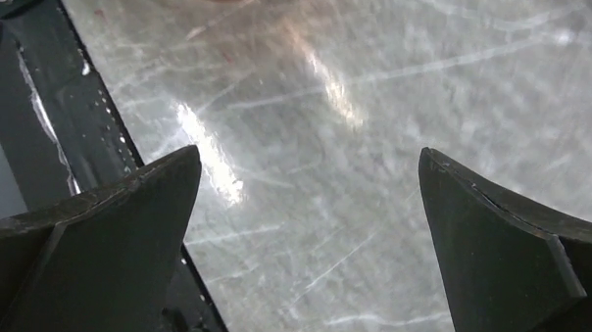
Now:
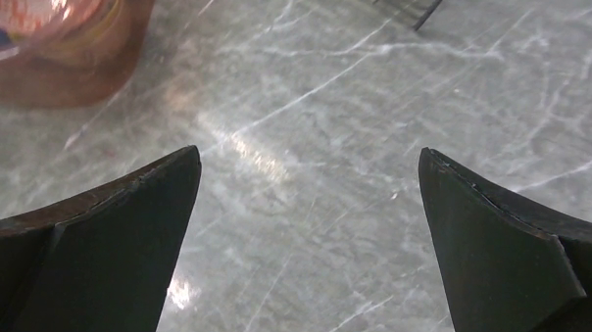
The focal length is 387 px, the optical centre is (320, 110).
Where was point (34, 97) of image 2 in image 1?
out of view
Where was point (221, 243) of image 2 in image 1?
[311, 188]
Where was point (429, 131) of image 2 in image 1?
[585, 153]
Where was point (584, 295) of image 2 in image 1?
on the gripper
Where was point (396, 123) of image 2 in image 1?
[547, 130]
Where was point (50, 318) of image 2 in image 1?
on the gripper
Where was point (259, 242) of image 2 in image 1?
[351, 203]
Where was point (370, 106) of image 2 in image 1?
[522, 99]
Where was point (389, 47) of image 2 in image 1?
[569, 39]
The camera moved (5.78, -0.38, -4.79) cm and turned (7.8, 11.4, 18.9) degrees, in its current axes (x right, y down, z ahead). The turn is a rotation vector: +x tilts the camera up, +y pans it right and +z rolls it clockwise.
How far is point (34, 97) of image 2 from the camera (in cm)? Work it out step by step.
Same point in image 1: out of view, so can't triangulate
Depth by eye ≈ 46.6 cm
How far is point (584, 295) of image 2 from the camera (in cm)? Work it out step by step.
Same point in image 1: it moves with the camera, so can't triangulate
Depth by eye ≈ 5.6 cm
